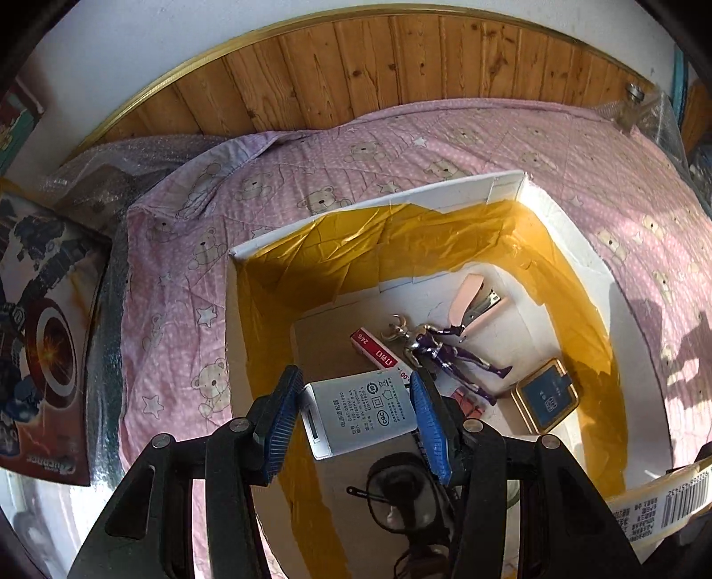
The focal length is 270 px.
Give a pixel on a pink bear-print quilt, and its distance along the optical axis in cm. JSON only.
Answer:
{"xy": [178, 321], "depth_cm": 27.8}

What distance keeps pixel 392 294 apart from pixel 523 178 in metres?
0.16

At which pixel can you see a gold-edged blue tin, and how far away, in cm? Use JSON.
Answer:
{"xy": [550, 397], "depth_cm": 15.4}

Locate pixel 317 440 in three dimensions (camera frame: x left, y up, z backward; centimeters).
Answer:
(1.5, -5.4, -9.6)

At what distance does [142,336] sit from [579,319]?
46.8cm

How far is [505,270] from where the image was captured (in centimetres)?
24.4

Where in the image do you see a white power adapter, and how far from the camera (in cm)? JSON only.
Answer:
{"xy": [363, 412], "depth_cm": 10.3}

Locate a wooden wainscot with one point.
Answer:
(401, 63)

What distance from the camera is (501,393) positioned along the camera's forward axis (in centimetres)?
20.2

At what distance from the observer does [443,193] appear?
0.17m

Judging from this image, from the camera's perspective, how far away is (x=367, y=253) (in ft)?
0.67

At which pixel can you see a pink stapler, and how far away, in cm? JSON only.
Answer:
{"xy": [479, 303], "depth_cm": 22.9}

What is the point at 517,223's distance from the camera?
198mm

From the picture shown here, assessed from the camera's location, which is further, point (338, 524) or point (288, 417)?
point (338, 524)

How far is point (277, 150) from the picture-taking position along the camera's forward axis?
0.42 metres

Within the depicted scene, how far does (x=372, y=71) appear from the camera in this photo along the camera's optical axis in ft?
1.16

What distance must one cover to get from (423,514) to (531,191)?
257 mm

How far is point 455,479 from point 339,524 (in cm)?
16.7

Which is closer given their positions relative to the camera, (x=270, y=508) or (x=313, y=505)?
(x=270, y=508)

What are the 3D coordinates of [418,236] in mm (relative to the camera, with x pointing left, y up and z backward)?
(-48, 50, -203)

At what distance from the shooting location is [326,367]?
9.41 inches

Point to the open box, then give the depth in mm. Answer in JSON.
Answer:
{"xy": [445, 192], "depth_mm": 168}
